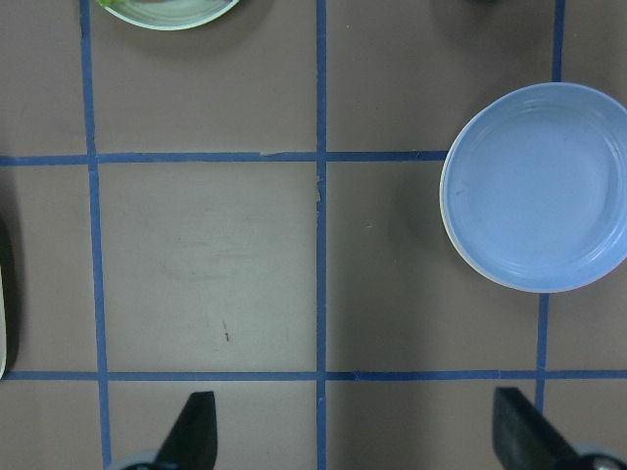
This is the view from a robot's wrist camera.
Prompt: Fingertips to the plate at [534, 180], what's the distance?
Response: 39.6 cm

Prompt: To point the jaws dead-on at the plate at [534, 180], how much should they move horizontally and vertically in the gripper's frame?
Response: 21.2 cm to the right, 8.0 cm up

